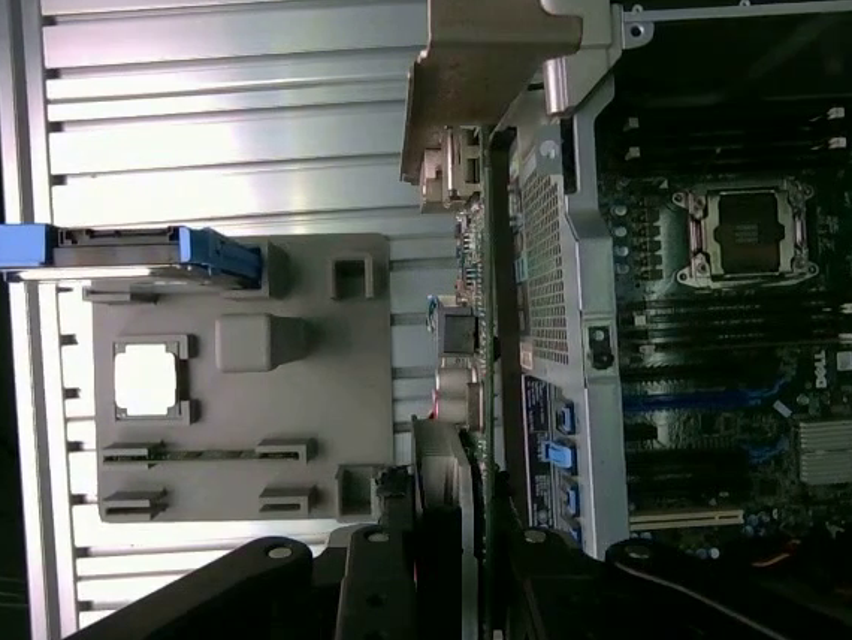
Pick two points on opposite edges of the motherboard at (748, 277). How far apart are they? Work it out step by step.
Real span: about 30.6 cm
Edge pixels: (744, 105), (755, 537)
Span in the image = sqrt((755 - 744)^2 + (537 - 105)^2) = 432 px
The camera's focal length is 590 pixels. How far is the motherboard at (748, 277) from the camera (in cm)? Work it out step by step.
Depth = focal length * real span / span in the image = 590 * 30.6 / 432 = 41.8 cm
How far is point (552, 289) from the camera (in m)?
0.32
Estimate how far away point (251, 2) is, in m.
0.44
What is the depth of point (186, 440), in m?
0.43
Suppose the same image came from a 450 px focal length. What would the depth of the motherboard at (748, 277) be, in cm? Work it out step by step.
Depth = focal length * real span / span in the image = 450 * 30.6 / 432 = 31.9 cm
